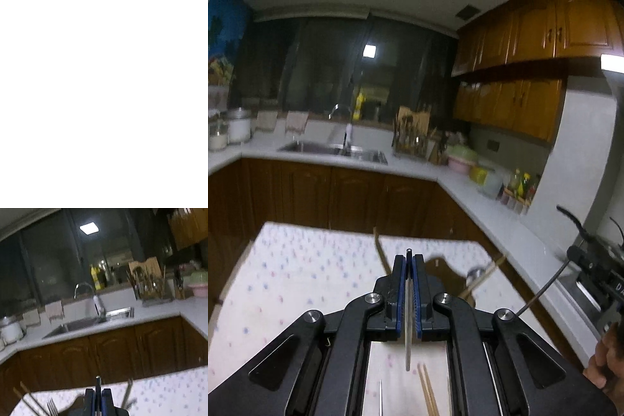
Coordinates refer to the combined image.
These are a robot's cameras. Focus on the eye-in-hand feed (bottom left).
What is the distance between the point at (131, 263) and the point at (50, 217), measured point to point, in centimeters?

118.4 cm

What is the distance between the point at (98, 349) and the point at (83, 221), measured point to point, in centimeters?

148.4 cm

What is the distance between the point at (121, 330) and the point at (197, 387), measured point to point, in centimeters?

87.6 cm

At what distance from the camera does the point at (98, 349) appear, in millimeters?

1379 mm

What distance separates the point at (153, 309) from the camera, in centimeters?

145.1 cm

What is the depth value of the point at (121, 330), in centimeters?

132.1 cm

